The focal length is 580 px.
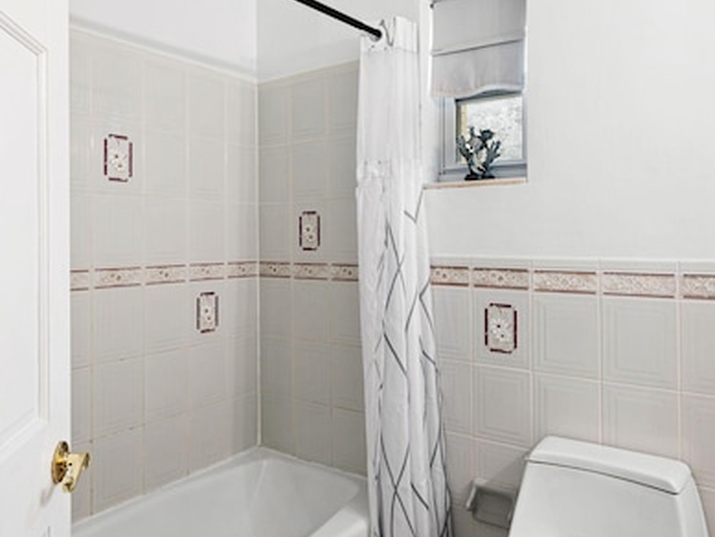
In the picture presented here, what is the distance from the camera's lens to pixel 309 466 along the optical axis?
88.4 inches

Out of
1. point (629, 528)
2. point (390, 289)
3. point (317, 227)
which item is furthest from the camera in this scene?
point (317, 227)

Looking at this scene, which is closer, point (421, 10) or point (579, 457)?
point (579, 457)

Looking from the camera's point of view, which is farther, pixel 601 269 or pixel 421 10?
pixel 421 10

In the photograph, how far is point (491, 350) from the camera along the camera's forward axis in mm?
1854

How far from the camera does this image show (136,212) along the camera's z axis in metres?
1.94

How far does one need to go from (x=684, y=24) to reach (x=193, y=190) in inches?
63.5

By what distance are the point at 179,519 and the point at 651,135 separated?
193cm

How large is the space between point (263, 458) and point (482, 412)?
3.12 feet

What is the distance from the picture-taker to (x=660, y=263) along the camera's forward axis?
159 centimetres

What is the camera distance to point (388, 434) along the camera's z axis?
1812mm

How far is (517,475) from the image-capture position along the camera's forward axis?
1.81m

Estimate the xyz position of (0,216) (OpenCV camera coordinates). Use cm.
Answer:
(-47, -7, 75)

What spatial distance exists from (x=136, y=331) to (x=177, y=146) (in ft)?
2.23

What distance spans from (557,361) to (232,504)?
1.32 meters

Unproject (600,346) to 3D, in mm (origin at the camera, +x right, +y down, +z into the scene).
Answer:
(695, 227, 1673)

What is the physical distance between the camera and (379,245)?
6.05 ft

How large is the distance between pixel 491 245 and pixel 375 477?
0.83m

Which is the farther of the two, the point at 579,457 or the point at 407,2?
the point at 407,2

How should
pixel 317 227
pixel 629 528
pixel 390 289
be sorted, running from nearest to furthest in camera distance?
pixel 629 528, pixel 390 289, pixel 317 227

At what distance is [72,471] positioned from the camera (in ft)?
3.04

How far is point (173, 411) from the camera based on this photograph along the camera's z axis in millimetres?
2079

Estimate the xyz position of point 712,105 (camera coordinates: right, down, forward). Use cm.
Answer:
(90, -41, 152)
